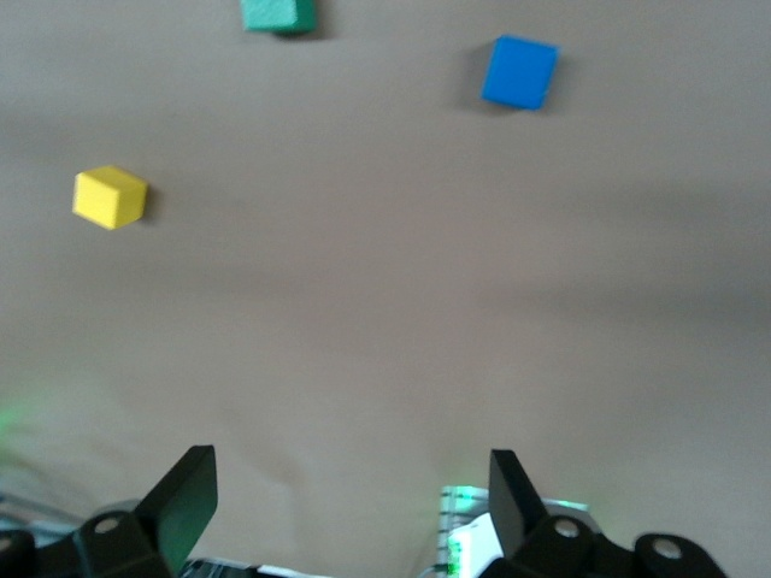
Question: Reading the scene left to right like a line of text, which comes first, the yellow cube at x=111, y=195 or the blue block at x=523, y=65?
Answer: The yellow cube

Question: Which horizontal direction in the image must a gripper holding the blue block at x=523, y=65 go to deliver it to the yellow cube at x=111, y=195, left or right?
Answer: Left

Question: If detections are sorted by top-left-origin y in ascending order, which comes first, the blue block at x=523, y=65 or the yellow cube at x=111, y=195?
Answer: The blue block

